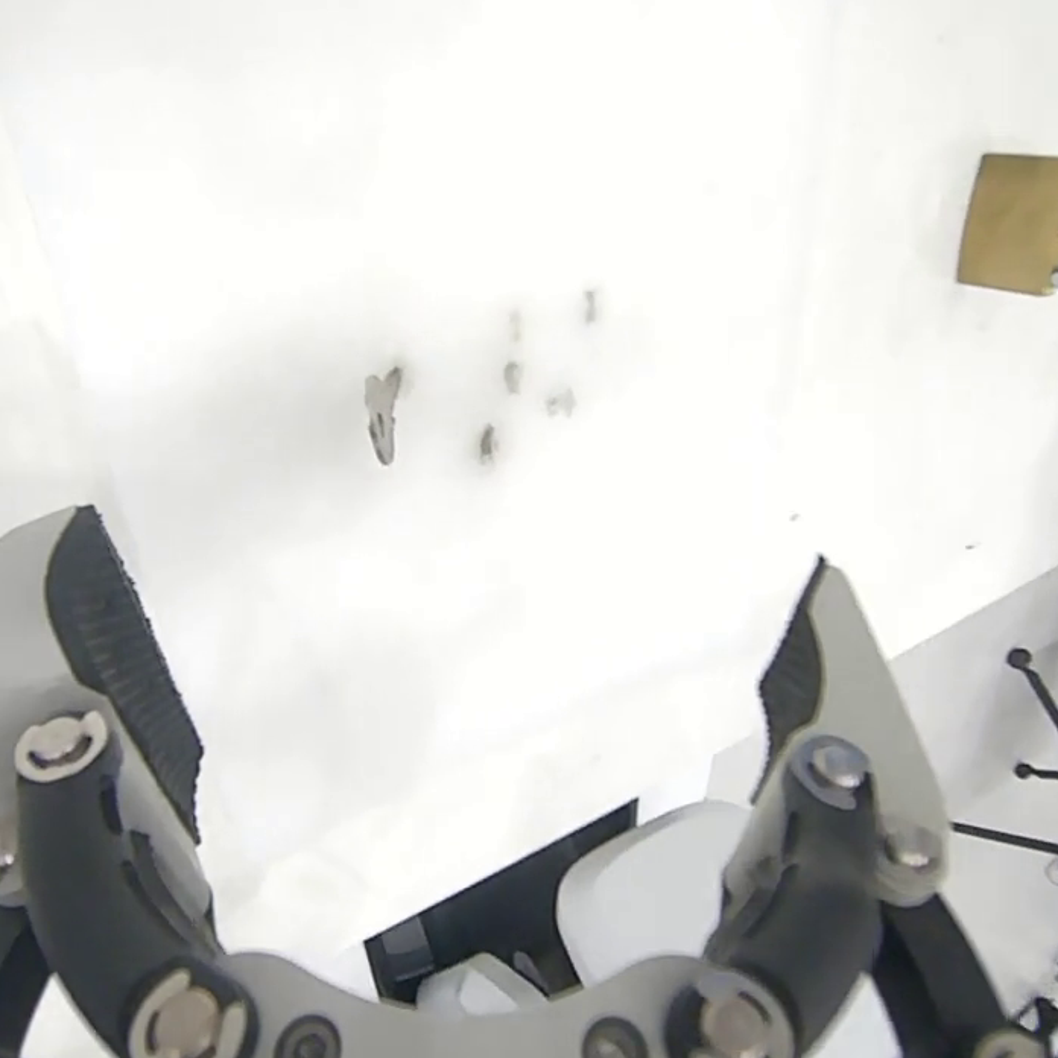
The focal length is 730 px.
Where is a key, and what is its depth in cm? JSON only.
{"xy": [382, 418], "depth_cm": 18.1}
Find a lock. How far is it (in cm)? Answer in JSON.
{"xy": [1025, 227], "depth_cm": 23.8}
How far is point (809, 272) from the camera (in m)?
0.231
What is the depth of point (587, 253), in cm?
19.0
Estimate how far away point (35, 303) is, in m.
0.139
